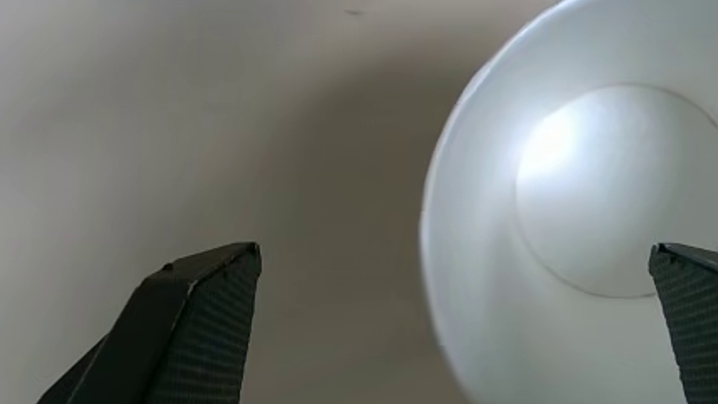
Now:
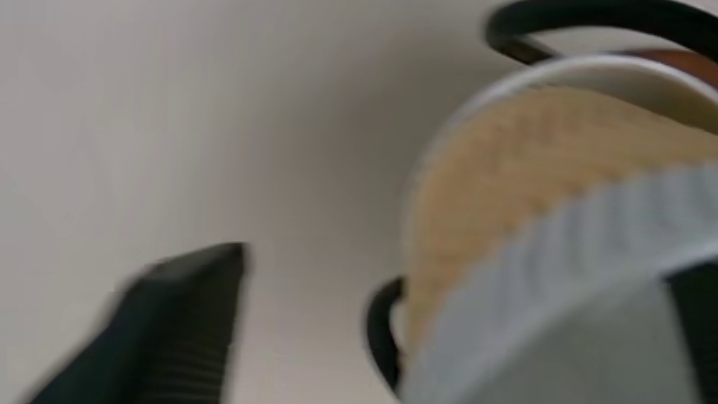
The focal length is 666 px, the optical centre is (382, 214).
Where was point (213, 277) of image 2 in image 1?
on the gripper
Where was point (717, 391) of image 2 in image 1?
on the gripper
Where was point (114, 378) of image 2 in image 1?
on the gripper
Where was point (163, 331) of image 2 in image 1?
on the gripper
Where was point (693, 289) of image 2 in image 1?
on the gripper
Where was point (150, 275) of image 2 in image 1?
on the gripper
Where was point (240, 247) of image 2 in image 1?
on the gripper
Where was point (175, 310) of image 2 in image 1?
on the gripper
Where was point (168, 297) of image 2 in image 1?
on the gripper
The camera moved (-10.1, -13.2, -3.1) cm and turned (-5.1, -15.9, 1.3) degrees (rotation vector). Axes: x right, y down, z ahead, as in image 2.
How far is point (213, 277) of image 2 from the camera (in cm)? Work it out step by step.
Match in image 1: it moves with the camera, so can't triangulate
Depth by eye ≈ 8.6 cm
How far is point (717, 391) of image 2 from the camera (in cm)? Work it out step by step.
Match in image 1: it moves with the camera, so can't triangulate
Depth by eye ≈ 8.8 cm
